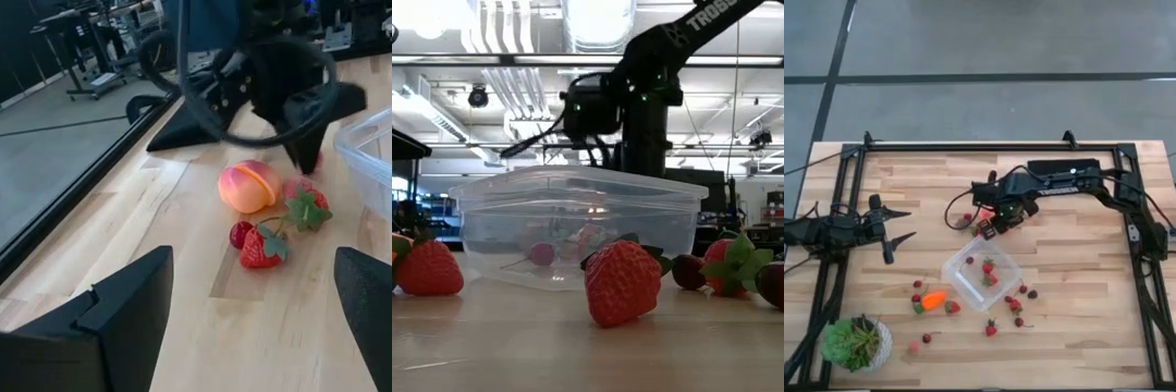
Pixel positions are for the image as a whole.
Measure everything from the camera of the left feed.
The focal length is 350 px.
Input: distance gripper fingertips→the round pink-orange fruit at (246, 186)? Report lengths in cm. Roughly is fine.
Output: It measures 23 cm.
